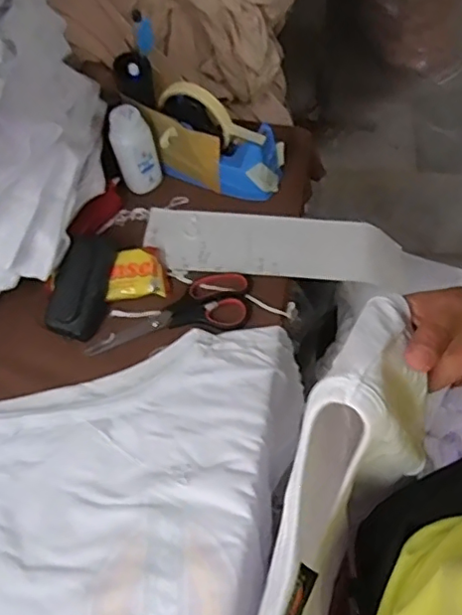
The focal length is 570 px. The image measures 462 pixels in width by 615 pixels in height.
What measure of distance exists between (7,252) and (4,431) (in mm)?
173

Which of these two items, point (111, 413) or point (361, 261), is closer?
point (111, 413)

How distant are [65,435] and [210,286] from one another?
0.217 metres

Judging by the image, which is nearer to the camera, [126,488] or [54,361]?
[126,488]

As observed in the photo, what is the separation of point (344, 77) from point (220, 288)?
1.400 m

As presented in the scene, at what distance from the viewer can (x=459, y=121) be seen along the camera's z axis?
1.852m

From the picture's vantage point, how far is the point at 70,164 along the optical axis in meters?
0.597

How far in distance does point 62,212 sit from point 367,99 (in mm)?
1480

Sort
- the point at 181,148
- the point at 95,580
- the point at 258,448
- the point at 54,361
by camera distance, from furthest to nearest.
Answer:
the point at 181,148, the point at 54,361, the point at 258,448, the point at 95,580

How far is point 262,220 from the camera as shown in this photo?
67.5 cm

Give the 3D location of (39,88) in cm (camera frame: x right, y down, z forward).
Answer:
(-18.0, -20.5, 57.4)

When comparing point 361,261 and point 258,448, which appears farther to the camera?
point 361,261

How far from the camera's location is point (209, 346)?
23.14 inches

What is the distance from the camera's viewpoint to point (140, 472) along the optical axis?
1.748 feet

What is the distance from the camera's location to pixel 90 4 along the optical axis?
668 mm

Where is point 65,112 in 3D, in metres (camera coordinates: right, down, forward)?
(-0.169, -0.198, 0.620)

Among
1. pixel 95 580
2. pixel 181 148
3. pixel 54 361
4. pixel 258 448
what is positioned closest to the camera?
pixel 95 580

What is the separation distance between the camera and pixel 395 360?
322 millimetres

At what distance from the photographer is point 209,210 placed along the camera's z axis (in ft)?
2.277

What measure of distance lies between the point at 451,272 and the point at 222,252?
492 millimetres

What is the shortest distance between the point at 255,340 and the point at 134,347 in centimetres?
12.8

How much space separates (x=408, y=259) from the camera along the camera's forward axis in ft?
3.142

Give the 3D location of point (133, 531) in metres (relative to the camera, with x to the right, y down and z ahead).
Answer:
(-0.089, 0.204, 0.508)
